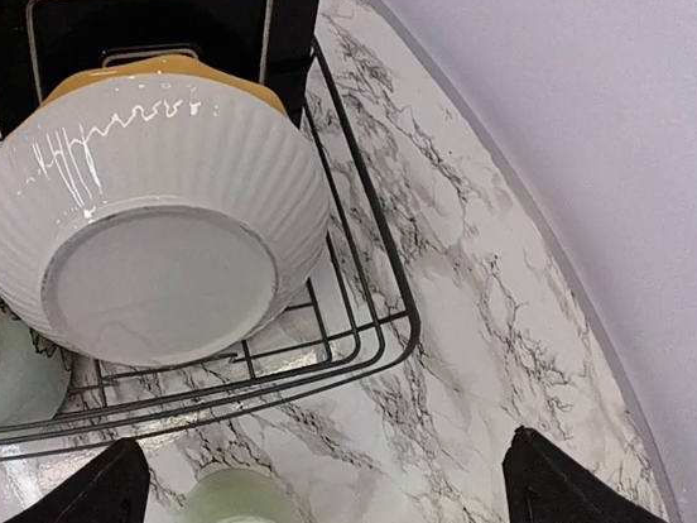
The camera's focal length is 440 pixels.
For alignment with the cup at pixel <236, 510>, is a left correction of the hand required? True or false?
true
Figure out the three-component gripper-frame offset to the white bowl at pixel <152, 210>. Roughly is fine.
7 cm to the left, then 3 cm up, then 10 cm forward
Do I correct left or right to get aligned with the dish rack at pixel <349, 327>?
right
Could you estimate how far the dish rack at pixel <349, 327> is from the camera? Roughly is fine.
34 cm
